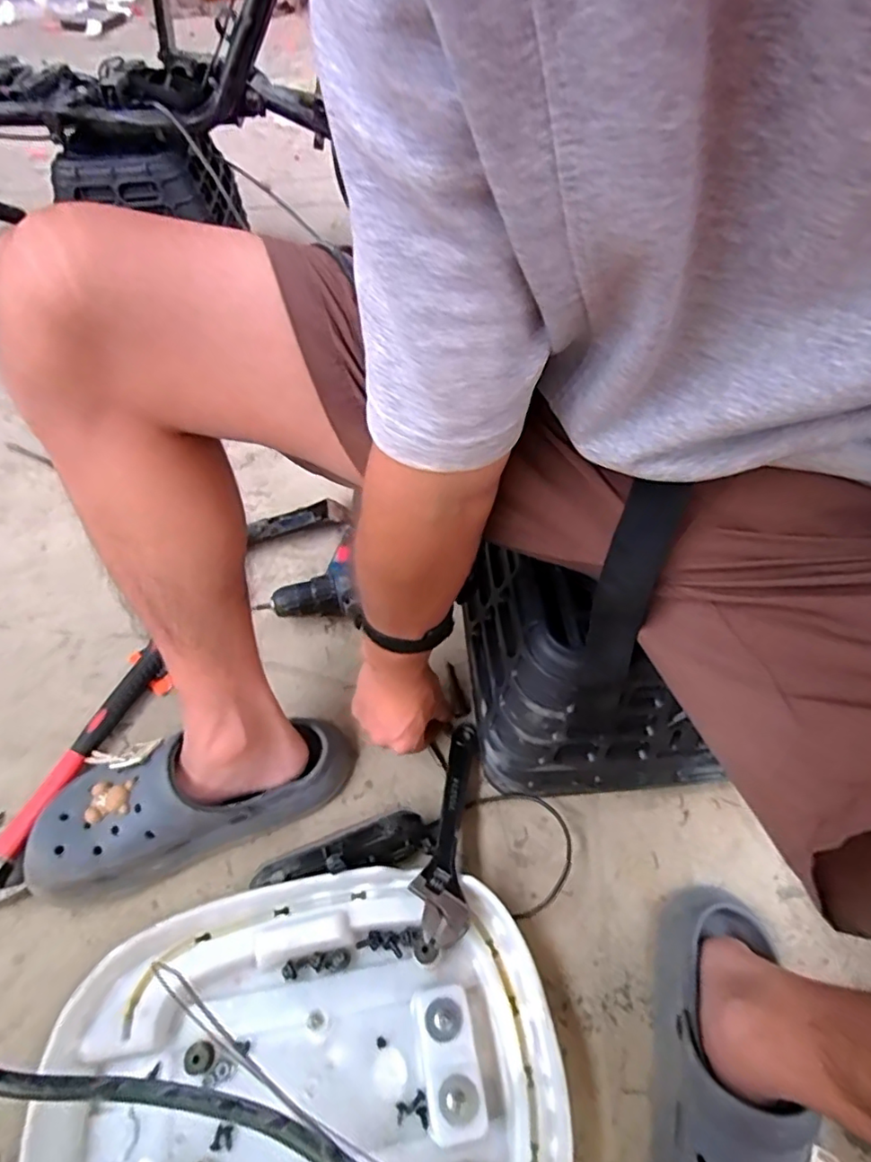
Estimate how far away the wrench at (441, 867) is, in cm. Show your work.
Edges: (456, 725), (444, 951)
Physical span parallel to the image plane ~ 20.5 cm
Span in the image = sqrt((456 - 444)**2 + (951 - 725)**2) = 226 px
Focal length ~ 580 px
Distance = focal length * physical span / span in the image = 580 * 20.5 / 226 = 52.6 cm
